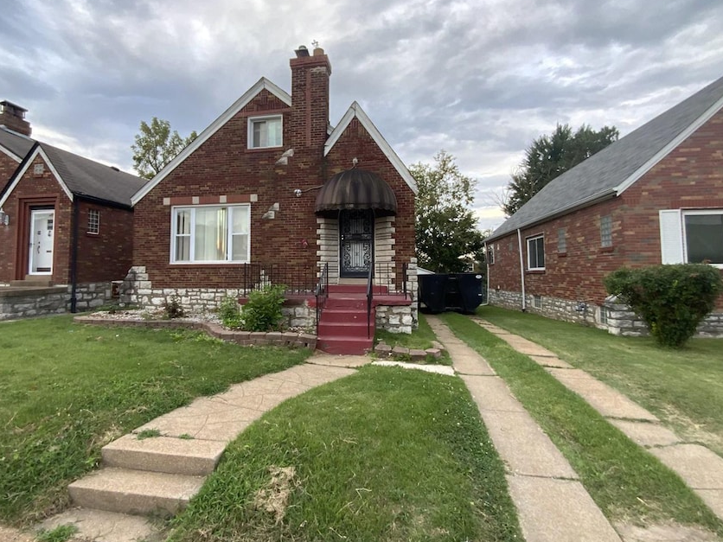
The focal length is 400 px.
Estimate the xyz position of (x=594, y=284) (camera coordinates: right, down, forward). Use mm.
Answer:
(6592, 350, 11956)

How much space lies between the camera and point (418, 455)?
3368 mm

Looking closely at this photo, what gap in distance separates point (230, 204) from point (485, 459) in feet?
31.9

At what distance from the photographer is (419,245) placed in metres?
26.1

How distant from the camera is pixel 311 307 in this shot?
8.91m

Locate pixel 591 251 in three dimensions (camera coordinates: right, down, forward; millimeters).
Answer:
(6669, -628, 12166)

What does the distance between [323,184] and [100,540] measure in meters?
9.07

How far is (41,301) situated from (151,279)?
138 inches

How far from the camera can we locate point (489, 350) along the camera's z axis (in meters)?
8.32

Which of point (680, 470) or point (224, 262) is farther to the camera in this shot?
point (224, 262)

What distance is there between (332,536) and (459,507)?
87 centimetres

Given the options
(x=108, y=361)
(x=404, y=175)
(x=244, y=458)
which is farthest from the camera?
(x=404, y=175)

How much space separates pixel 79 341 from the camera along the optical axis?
23.4 feet

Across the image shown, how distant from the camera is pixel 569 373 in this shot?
6567mm

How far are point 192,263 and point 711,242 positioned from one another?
13.8m

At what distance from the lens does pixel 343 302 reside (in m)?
8.89

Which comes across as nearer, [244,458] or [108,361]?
[244,458]

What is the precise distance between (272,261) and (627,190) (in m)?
9.52

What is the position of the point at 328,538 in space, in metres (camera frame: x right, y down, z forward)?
(-0.22, 1.60, 2.47)

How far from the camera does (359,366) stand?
6530 mm

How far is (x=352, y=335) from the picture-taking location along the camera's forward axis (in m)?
7.94

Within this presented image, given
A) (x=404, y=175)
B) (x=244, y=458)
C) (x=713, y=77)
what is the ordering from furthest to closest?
(x=713, y=77) > (x=404, y=175) > (x=244, y=458)

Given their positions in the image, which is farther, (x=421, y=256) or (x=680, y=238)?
(x=421, y=256)
